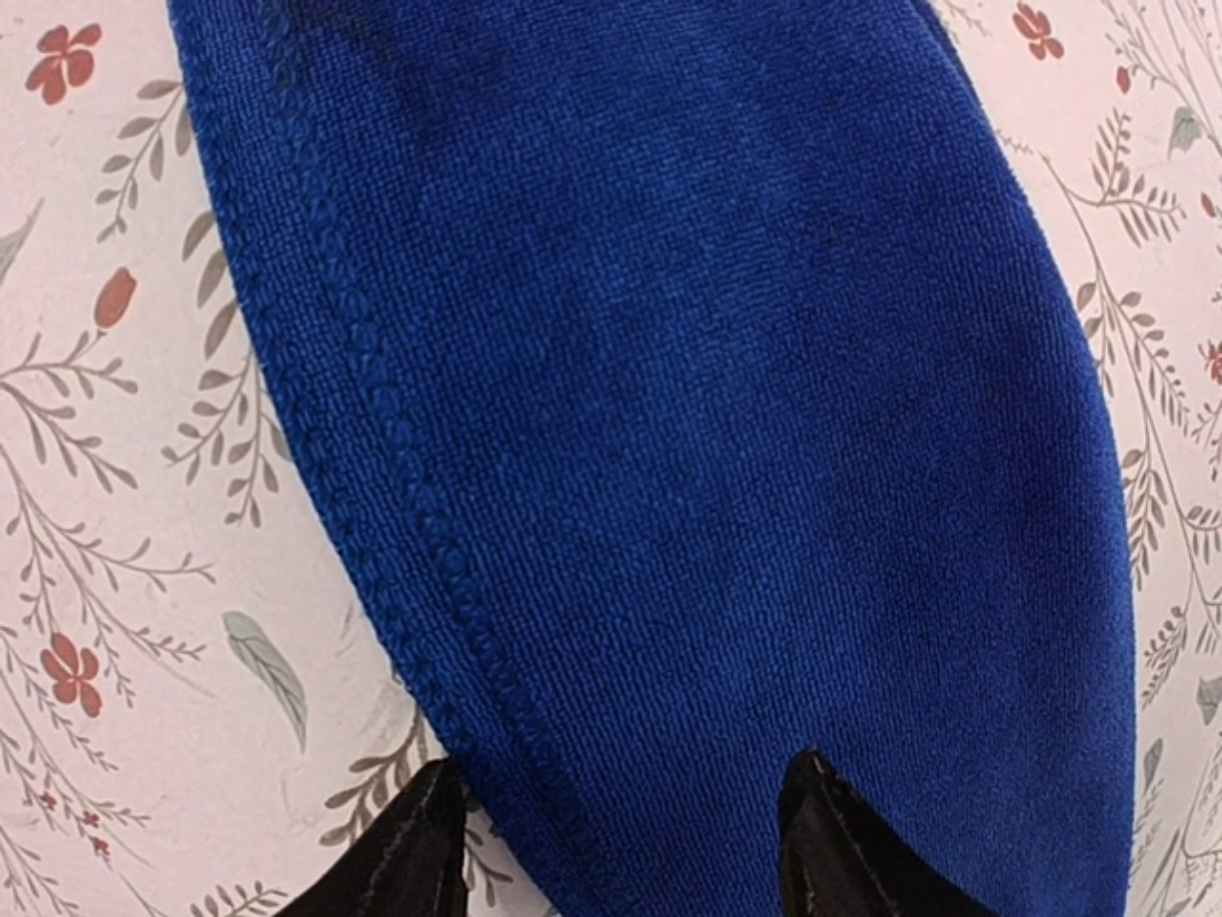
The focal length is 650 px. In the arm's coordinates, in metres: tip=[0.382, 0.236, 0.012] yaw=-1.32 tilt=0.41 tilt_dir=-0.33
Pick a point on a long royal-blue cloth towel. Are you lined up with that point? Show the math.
Long royal-blue cloth towel: pixel (659, 314)
Going straight down, the gripper lands at: (619, 779)
Gap right in the picture ≈ 0.007 m
Gap up in the picture ≈ 0.072 m
Picture right, in the arm's axes = (cos(yaw), sin(yaw)) = (cos(-1.32), sin(-1.32)) = (0.248, -0.969)
Picture up, in the arm's axes = (-sin(yaw), cos(yaw)) = (0.969, 0.248)
Move = gap right × picture right + gap up × picture up = 0.007 × (0.248, -0.969) + 0.072 × (0.969, 0.248) = (0.072, 0.011) m
New position = tip + move = (0.382, 0.236) + (0.072, 0.011) = (0.454, 0.247) m
Length of the move = √(0.072² + 0.011²) = 0.073 m
Lined up (within 0.02 m)? 0.073 ≥ 0.02, so no
